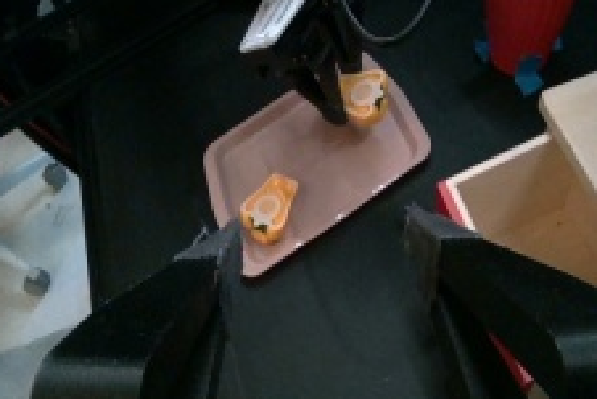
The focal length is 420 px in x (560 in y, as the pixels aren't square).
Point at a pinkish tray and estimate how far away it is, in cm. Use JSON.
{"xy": [336, 170], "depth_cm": 41.4}
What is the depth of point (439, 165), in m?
0.396
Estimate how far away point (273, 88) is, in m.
0.500
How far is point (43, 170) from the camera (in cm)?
137.6
